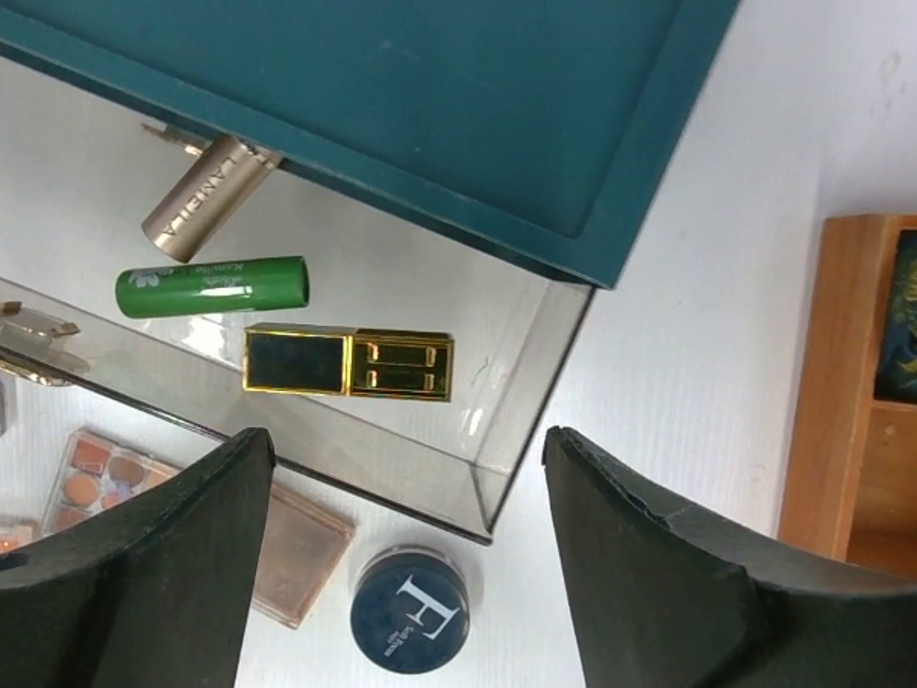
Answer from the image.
Suppose the picture is spun 180°: on which side of the black-and-gold compact does the gold tube at (206, 197) land, right or left?
Right
For the black-and-gold compact to have a smaller x coordinate than the gold tube at (206, 197), which way must the x-axis increase across the image: left or right?
Left
If the gripper must move away from the green tube at (211, 287), should it shift left or right in this view?
Right
Scanning this photo from top to bottom, which do you reach first, the black-and-gold compact or the gold tube at (206, 197)?
The gold tube
